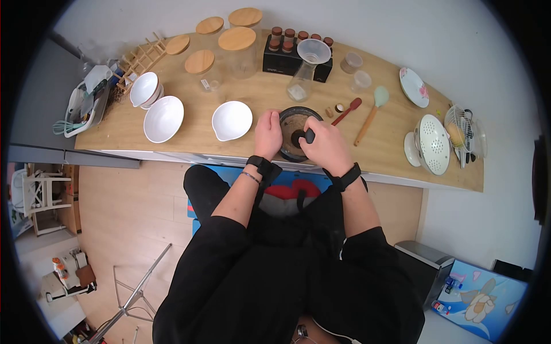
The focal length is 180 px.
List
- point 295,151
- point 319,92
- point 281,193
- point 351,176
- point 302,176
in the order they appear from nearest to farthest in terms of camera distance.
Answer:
point 351,176 → point 295,151 → point 319,92 → point 281,193 → point 302,176

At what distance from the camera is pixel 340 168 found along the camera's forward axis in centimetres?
32.1

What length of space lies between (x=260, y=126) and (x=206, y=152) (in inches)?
7.97

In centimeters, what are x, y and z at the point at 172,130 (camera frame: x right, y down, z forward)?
(-30.0, -14.3, 42.7)

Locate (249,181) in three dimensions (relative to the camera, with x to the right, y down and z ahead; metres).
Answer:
(-0.059, 0.003, 0.367)

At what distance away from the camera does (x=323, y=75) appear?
1.586ft

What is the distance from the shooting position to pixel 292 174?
1093mm

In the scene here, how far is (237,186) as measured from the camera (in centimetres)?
36.3

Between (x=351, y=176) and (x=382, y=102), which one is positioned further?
(x=382, y=102)

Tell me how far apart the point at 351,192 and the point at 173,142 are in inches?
20.53

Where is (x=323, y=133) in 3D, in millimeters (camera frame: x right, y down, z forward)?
(87, -90, 319)

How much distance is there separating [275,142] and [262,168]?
0.064 m

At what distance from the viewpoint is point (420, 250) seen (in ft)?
4.309

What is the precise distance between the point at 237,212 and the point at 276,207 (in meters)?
0.250

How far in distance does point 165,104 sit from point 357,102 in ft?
2.042

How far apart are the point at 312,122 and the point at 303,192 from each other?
349mm

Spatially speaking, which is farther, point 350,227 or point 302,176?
point 302,176

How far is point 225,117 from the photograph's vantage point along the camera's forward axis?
44.7 centimetres

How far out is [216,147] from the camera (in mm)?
490

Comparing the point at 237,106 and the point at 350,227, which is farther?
the point at 237,106

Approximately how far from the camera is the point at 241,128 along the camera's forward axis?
44.9cm

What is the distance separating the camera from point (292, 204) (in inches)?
24.06

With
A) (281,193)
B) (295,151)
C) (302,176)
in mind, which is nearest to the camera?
(295,151)
